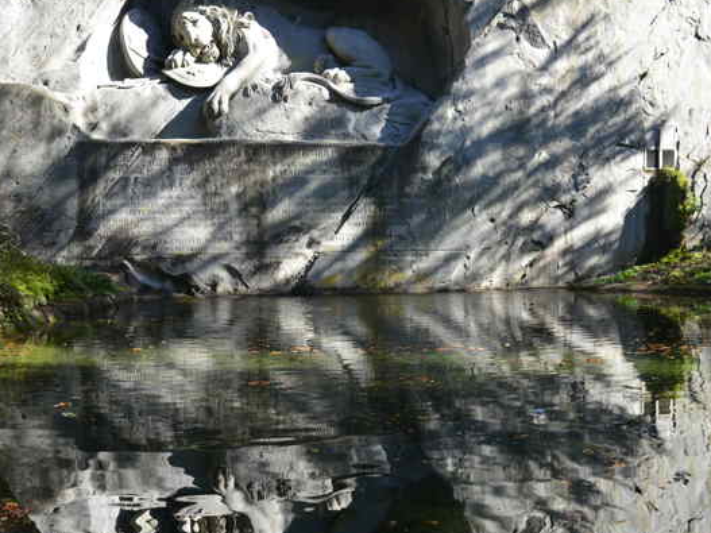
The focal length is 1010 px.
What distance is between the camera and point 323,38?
1943cm

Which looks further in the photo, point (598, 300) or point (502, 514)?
point (598, 300)

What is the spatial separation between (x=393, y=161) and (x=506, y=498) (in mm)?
12556

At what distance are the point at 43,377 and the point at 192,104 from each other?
33.8ft

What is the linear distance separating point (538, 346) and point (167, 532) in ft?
19.7

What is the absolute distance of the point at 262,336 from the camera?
1057 cm

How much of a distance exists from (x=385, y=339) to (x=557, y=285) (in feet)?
26.8

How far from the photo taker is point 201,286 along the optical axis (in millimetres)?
16371

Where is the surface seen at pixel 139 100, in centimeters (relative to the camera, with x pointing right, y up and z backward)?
(-372, 287, -1736)

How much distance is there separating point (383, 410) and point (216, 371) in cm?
216

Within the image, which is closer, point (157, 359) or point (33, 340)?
point (157, 359)

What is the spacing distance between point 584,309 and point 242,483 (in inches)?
368

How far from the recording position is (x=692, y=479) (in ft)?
15.9

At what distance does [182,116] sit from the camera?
17592 millimetres

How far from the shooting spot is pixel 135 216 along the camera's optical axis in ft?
52.8

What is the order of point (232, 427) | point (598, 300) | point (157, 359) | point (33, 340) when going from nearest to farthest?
point (232, 427), point (157, 359), point (33, 340), point (598, 300)

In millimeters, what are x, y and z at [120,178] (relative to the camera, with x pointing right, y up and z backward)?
(-3746, 1401, -16032)

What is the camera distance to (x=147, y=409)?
6.73 metres

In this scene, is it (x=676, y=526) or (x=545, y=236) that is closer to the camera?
(x=676, y=526)

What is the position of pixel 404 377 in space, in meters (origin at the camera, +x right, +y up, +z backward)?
(0.37, -0.86, -7.85)

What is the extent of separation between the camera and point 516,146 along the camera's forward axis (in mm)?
17312

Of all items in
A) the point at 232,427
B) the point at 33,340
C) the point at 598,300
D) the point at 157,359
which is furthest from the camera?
the point at 598,300

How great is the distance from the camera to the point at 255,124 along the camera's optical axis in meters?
17.5
